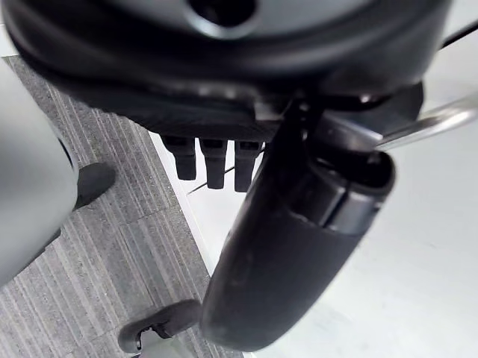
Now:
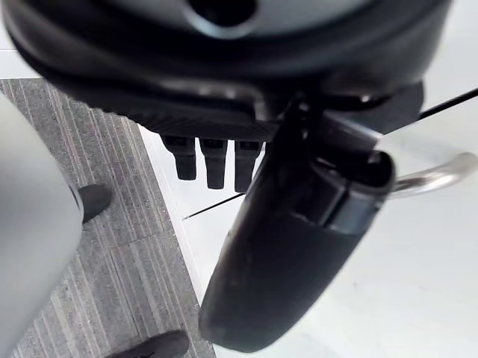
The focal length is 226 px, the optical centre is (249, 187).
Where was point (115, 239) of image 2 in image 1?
[123, 217]
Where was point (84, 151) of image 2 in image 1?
[82, 129]
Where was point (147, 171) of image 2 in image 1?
[148, 147]
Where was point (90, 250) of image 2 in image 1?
[100, 227]
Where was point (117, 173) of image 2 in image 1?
[118, 150]
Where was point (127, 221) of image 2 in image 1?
[133, 198]
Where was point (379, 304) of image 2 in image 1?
[389, 268]
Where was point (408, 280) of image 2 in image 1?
[421, 241]
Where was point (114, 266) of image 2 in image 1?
[125, 242]
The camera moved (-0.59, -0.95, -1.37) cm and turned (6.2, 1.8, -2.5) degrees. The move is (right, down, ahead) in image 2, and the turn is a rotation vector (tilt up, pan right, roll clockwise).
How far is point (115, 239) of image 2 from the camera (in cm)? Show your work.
Same point in image 1: (123, 217)
Lens distortion: small
Corrected for the turn = (123, 217) rotated by (-6.2, -1.8, 2.5) degrees = (109, 237)
Disparity in x = 109 - 115 = -6 px, too small to triangulate
Estimated depth ~ 57.7 cm
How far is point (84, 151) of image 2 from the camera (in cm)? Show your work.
Same point in image 1: (82, 129)
Lens distortion: small
Corrected for the turn = (82, 129) rotated by (-6.2, -1.8, 2.5) degrees = (77, 146)
Disparity in x = 77 - 84 = -7 px, too small to triangulate
Estimated depth ~ 58.9 cm
